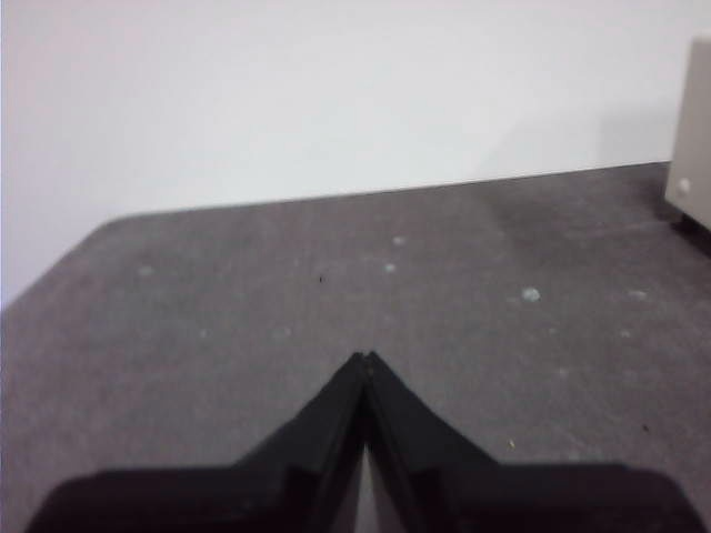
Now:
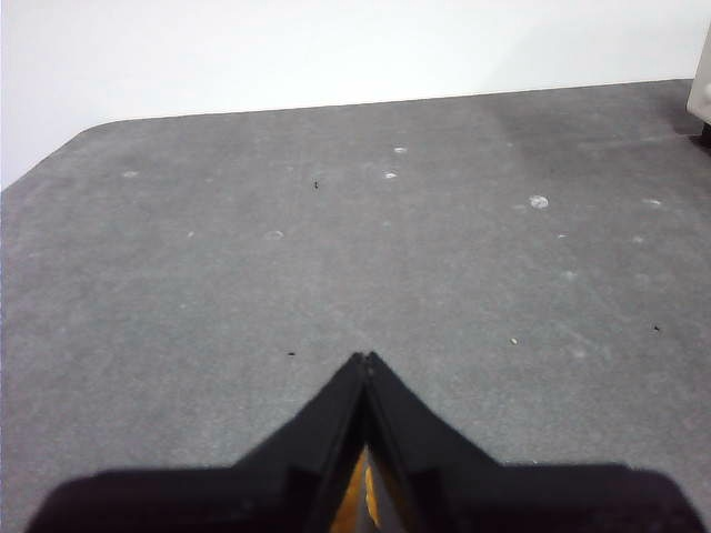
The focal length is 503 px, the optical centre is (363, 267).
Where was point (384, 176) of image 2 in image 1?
[385, 268]
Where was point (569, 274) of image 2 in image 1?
[561, 372]
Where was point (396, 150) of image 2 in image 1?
[395, 241]
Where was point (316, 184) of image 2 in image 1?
[321, 279]
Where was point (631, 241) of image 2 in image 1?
[619, 335]
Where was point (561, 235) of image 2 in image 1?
[553, 330]
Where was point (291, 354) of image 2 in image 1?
hidden
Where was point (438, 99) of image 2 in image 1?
[433, 187]
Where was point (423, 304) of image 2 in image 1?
hidden
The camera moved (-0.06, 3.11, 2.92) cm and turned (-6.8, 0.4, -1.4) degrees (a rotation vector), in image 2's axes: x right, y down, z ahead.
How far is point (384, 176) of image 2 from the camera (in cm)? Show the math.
Match in image 1: (385, 268)
Lens distortion: small
Without the rotation = (385, 268) rotated by (6.8, -0.4, 1.4) degrees = (382, 209)
Parallax in y = 209 - 176 = 33 px
Pixels from centre = 209 - 267 = -58 px
Depth = (focal length × move down - pixels from centre × move ahead) / parallax = (503 × 3.11 - (-58) × 2.92) / 33 = (1564.33 - (-169.36)) / 33 = 1733.69 / 33 = 52.5 cm
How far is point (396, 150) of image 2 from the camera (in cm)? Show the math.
Match in image 1: (395, 241)
Lens distortion: small
Without the rotation = (395, 241) rotated by (6.8, -0.4, 1.4) degrees = (393, 181)
Parallax in y = 181 - 150 = 31 px
Pixels from centre = 181 - 267 = -86 px
Depth = (focal length × move down - pixels from centre × move ahead) / parallax = (503 × 3.11 - (-86) × 2.92) / 31 = (1564.33 - (-251.12)) / 31 = 1815.45 / 31 = 58.6 cm
